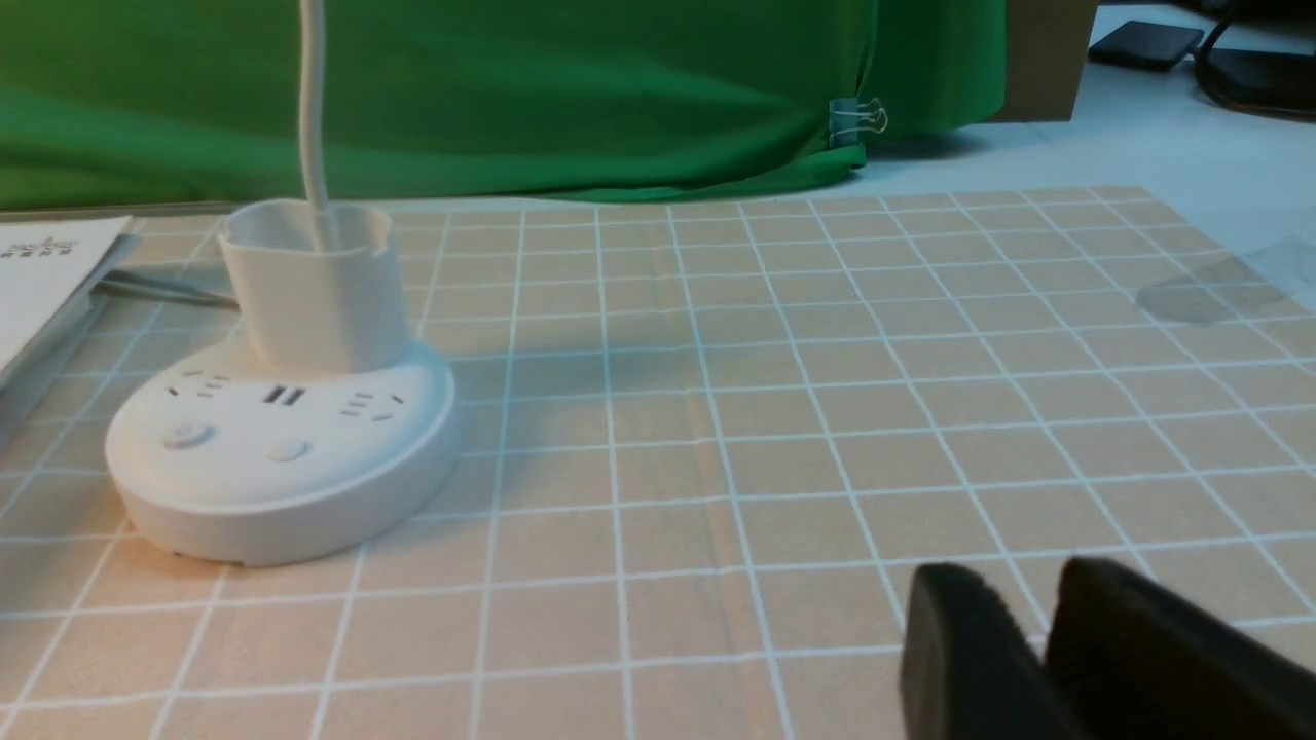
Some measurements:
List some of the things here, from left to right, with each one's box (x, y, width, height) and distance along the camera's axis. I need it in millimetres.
- green cloth: [0, 0, 1003, 208], 569 mm
- white paper stack: [0, 217, 131, 233], 442 mm
- white round electronic device: [106, 337, 353, 229], 344 mm
- metal binder clip: [828, 98, 60, 51], 616 mm
- brown cardboard box: [991, 0, 107, 122], 702 mm
- black flat device: [1088, 21, 116, 51], 890 mm

